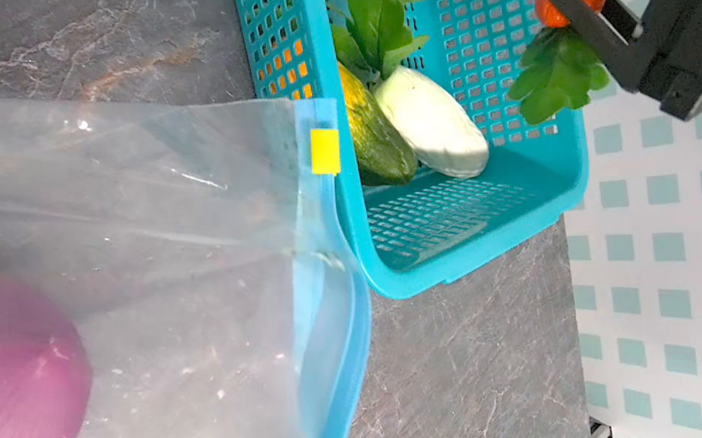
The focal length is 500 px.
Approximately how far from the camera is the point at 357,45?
0.331 m

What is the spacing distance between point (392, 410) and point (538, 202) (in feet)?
0.605

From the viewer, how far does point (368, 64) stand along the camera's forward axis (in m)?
0.345

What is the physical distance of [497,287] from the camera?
0.509 metres

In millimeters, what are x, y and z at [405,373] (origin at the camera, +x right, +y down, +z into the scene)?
(44, 118, 411)

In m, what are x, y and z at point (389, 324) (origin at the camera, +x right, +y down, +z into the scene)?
(0.030, 0.079, 0.401)

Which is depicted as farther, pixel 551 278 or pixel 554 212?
pixel 551 278

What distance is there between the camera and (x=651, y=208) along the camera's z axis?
0.595 meters

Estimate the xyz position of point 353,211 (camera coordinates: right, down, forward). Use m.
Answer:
(0.001, -0.003, 0.238)

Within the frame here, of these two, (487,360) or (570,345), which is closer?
(487,360)

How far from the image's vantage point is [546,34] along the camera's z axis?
1.003 feet

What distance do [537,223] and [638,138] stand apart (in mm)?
324

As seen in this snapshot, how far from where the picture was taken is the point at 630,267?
24.38 inches

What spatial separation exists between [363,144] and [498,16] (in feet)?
0.589

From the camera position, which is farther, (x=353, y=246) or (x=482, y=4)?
(x=482, y=4)

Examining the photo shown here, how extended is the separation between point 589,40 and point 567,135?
147mm

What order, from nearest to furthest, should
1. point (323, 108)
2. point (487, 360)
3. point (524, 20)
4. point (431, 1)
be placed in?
1. point (323, 108)
2. point (524, 20)
3. point (431, 1)
4. point (487, 360)

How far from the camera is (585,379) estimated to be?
67.5 centimetres

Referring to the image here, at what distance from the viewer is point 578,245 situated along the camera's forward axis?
2.161 feet

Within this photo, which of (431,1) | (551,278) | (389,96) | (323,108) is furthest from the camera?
(551,278)

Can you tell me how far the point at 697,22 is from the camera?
0.226 metres

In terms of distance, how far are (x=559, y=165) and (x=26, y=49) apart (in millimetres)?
370

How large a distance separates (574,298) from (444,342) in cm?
25.2
